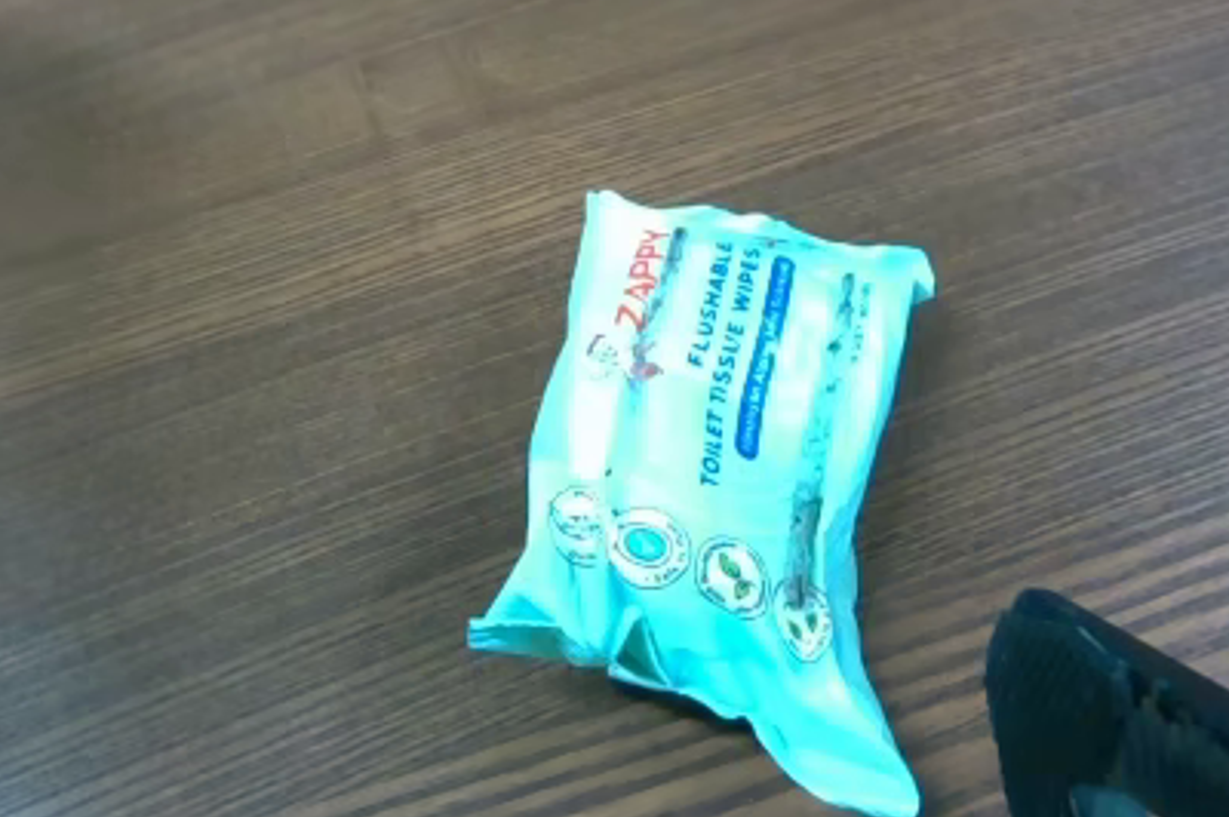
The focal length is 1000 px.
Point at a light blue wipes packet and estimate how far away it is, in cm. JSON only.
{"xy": [717, 397], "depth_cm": 19.1}
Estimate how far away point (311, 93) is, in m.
0.324
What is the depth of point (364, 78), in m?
0.325
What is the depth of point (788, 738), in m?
0.177
